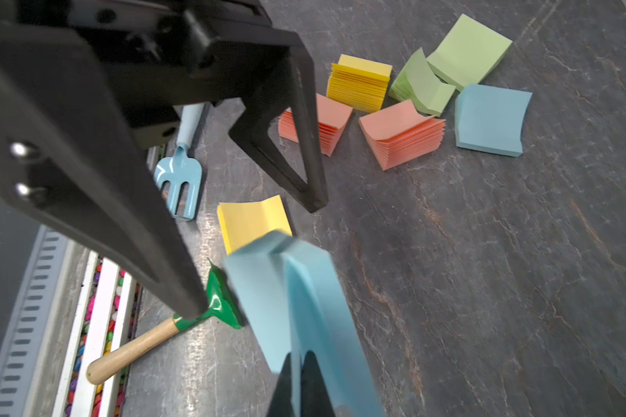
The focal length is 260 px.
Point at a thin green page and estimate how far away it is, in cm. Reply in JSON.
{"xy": [471, 50], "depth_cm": 36.3}
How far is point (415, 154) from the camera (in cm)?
33.5
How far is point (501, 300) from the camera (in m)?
0.283
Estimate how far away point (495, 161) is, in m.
0.336
